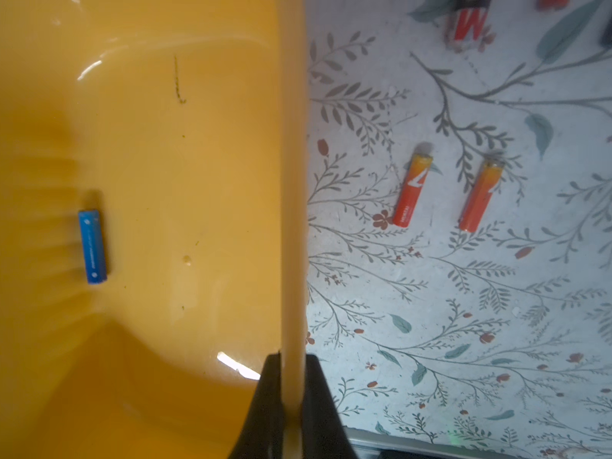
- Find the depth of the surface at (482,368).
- 25 centimeters.
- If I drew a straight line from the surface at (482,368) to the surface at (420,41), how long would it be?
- 26 centimeters.
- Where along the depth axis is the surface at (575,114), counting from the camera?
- 15 centimeters.
